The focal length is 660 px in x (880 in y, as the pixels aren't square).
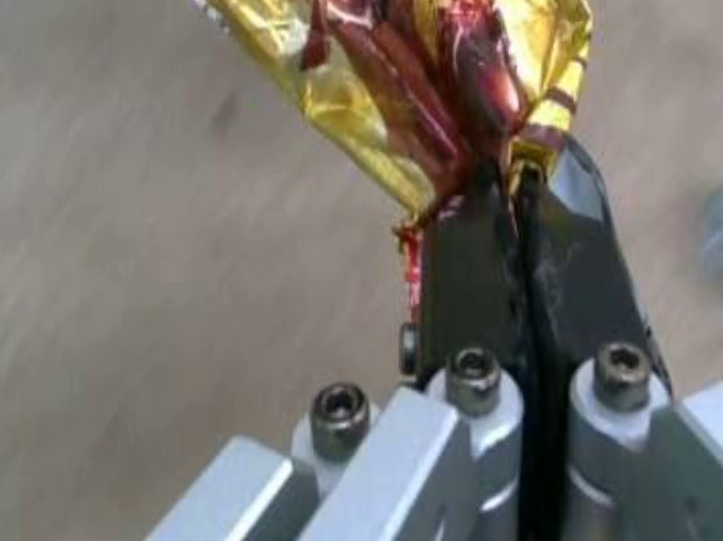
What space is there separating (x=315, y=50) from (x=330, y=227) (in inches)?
9.95

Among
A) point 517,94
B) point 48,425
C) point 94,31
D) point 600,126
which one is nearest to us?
point 517,94

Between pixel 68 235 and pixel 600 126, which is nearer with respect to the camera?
pixel 68 235

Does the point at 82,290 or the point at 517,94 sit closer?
the point at 517,94

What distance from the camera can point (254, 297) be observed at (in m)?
0.345

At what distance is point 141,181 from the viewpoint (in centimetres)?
34.8

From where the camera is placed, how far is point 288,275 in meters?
0.357

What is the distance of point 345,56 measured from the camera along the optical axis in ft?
0.419

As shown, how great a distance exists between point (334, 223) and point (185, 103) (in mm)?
96

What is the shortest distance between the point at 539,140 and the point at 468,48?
0.063 feet

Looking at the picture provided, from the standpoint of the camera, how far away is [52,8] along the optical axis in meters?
0.366

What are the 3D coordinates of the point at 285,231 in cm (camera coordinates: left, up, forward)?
(4.0, 1.6, 36.7)

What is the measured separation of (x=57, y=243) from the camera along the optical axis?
319 millimetres

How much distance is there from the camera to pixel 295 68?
128mm

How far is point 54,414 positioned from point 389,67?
8.76 inches

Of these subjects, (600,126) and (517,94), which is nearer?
(517,94)

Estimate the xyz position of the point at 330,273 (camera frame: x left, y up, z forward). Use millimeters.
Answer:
(16, -1, 368)

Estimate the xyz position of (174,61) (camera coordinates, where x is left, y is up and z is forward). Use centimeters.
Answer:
(10.5, 8.9, 38.3)

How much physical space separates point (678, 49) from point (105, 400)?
57.9 cm

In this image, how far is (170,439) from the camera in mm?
304

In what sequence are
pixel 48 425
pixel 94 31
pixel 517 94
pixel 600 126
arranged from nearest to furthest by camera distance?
pixel 517 94
pixel 48 425
pixel 94 31
pixel 600 126

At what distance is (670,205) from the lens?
519 millimetres

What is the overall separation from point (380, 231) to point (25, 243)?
17.9 cm
